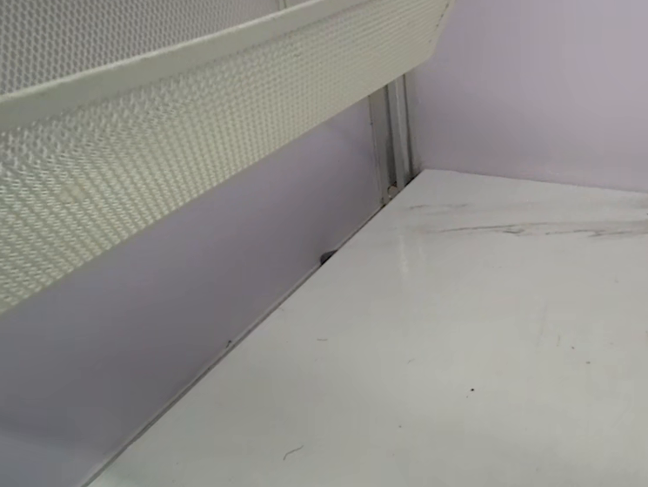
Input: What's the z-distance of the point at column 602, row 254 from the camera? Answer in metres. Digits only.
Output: 0.381
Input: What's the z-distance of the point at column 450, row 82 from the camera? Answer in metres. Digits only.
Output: 0.543
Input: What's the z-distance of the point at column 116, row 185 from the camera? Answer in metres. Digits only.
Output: 0.182
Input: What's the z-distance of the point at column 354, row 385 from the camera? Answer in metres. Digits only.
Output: 0.325
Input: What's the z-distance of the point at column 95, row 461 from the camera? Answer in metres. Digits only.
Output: 0.341
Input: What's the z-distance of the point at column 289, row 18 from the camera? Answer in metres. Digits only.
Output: 0.198
